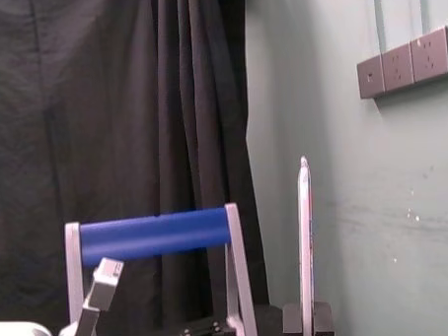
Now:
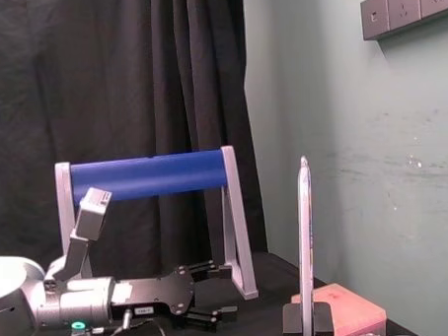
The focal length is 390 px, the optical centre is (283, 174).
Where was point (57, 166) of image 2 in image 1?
[67, 226]
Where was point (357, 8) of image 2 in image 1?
[354, 69]
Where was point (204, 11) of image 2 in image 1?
[209, 70]
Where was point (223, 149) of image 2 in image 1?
[227, 207]
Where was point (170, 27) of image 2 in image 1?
[175, 82]
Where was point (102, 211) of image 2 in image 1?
[114, 282]
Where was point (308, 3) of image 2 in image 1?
[307, 61]
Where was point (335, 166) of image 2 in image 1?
[335, 215]
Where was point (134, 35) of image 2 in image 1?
[141, 90]
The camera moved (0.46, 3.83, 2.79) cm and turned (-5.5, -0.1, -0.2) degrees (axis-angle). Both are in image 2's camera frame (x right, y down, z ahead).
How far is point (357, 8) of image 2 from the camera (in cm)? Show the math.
Same point in image 1: (354, 69)
Lens distortion: small
Corrected for the turn = (354, 69) rotated by (5.5, 0.1, 0.2) degrees = (357, 28)
Shift in y = 28 - 8 = 20 px
Pixels from centre = 28 - 174 = -146 px
Depth = (focal length × move down - pixels from centre × move ahead) / shift = (390 × 3.83 - (-146) × 2.79) / 20 = (1493.7 - (-407.34)) / 20 = 1901.04 / 20 = 95.1 cm
